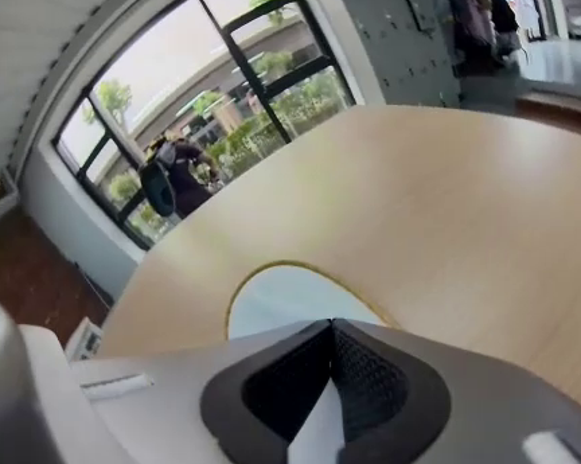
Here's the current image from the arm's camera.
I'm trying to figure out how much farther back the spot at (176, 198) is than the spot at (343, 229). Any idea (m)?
1.5 m

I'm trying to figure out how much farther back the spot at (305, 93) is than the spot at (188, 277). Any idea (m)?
1.7 m

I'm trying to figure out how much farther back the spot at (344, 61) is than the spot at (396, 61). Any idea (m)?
0.4 m

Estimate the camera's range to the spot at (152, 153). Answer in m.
1.5 m

